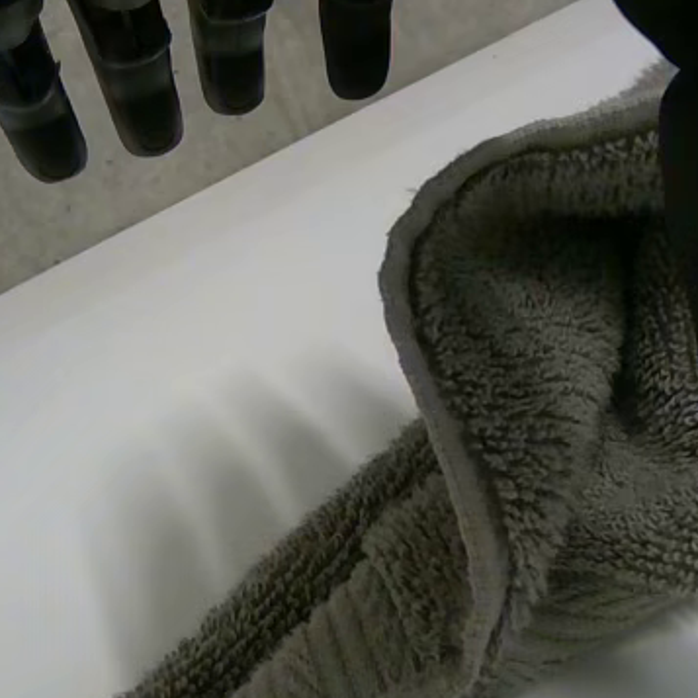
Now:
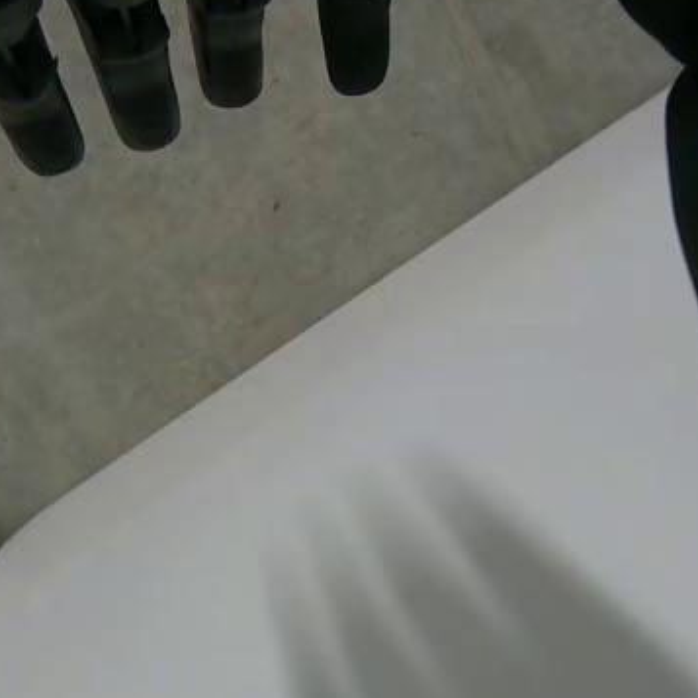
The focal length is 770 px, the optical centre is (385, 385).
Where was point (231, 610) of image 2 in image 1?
out of view
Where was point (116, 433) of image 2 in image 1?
out of view
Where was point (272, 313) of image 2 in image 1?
out of view
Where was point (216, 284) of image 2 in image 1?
out of view
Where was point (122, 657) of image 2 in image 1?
out of view
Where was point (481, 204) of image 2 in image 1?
[246, 159]
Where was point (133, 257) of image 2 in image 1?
out of view
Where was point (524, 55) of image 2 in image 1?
[301, 9]
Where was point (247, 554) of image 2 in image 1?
out of view
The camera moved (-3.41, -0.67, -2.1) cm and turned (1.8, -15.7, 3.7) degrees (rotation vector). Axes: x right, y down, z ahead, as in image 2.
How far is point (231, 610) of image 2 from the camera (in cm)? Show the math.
Match in image 1: out of view, so can't triangulate
Estimated depth ~ 33.0 cm
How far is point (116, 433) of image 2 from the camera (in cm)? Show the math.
Match in image 1: out of view, so can't triangulate
Estimated depth ~ 64.5 cm
